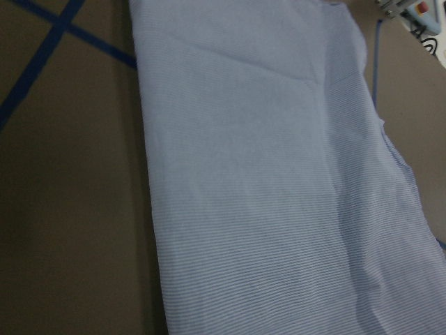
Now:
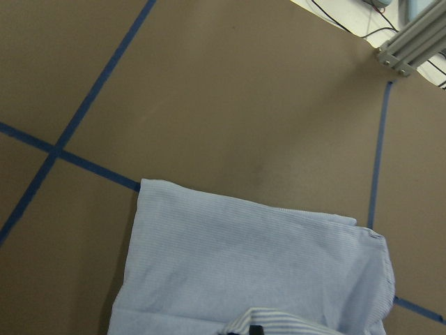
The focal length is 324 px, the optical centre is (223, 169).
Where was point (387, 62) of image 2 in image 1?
[378, 0]
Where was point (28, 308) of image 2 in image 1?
[49, 220]
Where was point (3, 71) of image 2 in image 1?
out of view
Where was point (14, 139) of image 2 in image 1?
out of view
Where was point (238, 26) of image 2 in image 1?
out of view
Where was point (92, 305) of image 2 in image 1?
[128, 217]
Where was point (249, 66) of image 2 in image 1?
out of view
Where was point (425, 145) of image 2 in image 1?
[406, 84]
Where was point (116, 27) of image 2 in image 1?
out of view
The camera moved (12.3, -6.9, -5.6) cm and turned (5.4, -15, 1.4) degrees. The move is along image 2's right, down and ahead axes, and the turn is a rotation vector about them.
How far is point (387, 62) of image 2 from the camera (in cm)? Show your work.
Match in image 1: (378, 0)
Lens distortion: small
Without the rotation = (378, 0) rotated by (-5.4, 15, -1.4) degrees = (484, 6)
Parallax in x = 484 − 387 = 97 px
Pixels from centre = 484 − 223 = 261 px
Depth = (focal length × move right − pixels from centre × move ahead) ÷ parallax = (324 × 12.3 − 261 × (-5.6)) ÷ 97 = (3985.2 − (-1461.6)) ÷ 97 = 5446.8 ÷ 97 = 56.2 cm
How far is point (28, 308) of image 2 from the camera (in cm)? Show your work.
Match in image 1: (49, 220)
Lens distortion: small
Without the rotation = (49, 220) rotated by (-5.4, 15, -1.4) degrees = (146, 248)
Parallax in x = 146 − 28 = 118 px
Pixels from centre = 146 − 223 = -77 px
Depth = (focal length × move right − pixels from centre × move ahead) ÷ parallax = (324 × 12.3 − (-77) × (-5.6)) ÷ 118 = (3985.2 − 431.2) ÷ 118 = 3554 ÷ 118 = 30.1 cm
